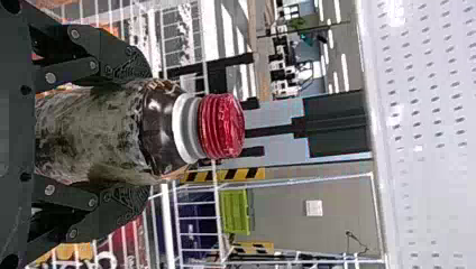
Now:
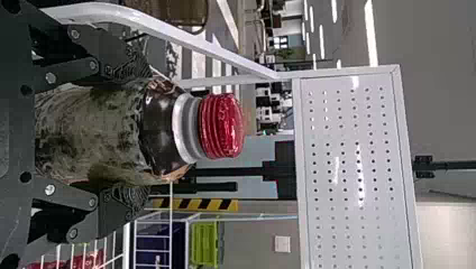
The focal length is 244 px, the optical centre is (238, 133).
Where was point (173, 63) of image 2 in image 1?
[184, 34]
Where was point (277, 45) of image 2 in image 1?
[288, 15]
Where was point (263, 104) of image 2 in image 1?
[278, 78]
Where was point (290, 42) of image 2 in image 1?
[301, 10]
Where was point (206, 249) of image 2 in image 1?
[236, 217]
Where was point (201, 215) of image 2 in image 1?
[228, 185]
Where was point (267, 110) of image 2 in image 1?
[283, 83]
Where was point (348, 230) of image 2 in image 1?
[440, 136]
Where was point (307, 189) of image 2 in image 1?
[381, 92]
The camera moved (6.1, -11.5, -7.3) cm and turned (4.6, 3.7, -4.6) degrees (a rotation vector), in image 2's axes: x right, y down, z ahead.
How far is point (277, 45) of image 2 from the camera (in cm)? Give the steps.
Match in image 1: (288, 15)
Lens distortion: small
With the camera's turn undone = (288, 15) rotated by (-4.6, -3.7, 4.6) degrees = (278, 43)
Disparity in y = 43 - 45 = -2 px, too small to triangulate
Estimated depth: about 927.8 cm
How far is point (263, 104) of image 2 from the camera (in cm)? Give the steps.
Match in image 1: (278, 78)
Lens distortion: small
With the camera's turn undone = (278, 78) rotated by (-4.6, -3.7, 4.6) degrees = (265, 101)
Disparity in y = 101 - 104 = -3 px, too small to triangulate
Estimated depth: about 849.3 cm
